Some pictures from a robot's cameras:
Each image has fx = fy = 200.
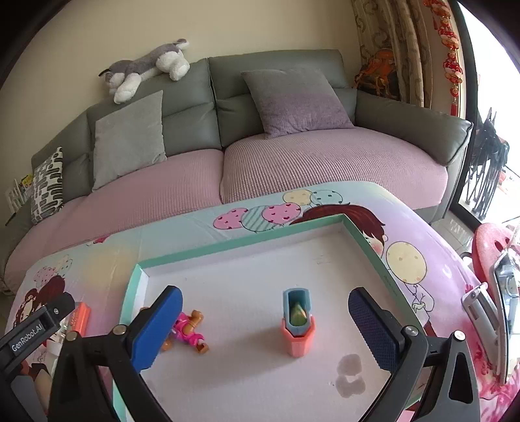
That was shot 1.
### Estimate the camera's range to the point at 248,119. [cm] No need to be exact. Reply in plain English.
Around 79 cm.

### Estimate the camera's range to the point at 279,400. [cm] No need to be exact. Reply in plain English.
Estimated at 12 cm.

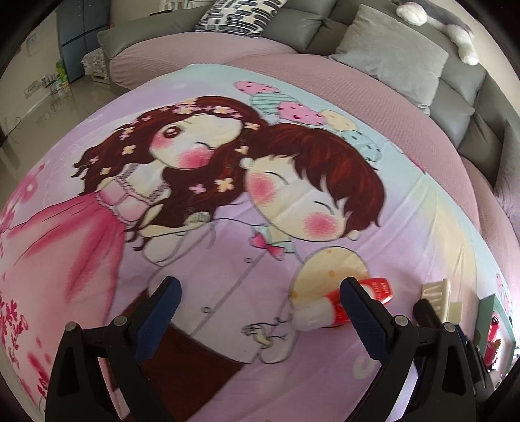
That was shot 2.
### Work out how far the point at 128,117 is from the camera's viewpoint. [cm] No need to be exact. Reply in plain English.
Somewhere near 18 cm.

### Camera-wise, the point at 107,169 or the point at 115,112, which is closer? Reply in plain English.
It looks like the point at 107,169 is nearer.

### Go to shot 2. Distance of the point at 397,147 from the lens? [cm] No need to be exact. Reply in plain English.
The depth is 24 cm.

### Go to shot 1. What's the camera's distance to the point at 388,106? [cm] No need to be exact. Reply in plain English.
Its depth is about 70 cm.

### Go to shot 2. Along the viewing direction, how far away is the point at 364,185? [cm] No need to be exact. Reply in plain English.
18 cm, roughly.

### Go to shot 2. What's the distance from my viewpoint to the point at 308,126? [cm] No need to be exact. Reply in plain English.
20 cm, roughly.

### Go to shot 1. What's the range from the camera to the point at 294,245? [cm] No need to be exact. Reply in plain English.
The depth is 26 cm.

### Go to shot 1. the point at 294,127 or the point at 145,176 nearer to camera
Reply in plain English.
That would be the point at 145,176.

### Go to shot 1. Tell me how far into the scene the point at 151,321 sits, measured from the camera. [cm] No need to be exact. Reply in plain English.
The depth is 7 cm.

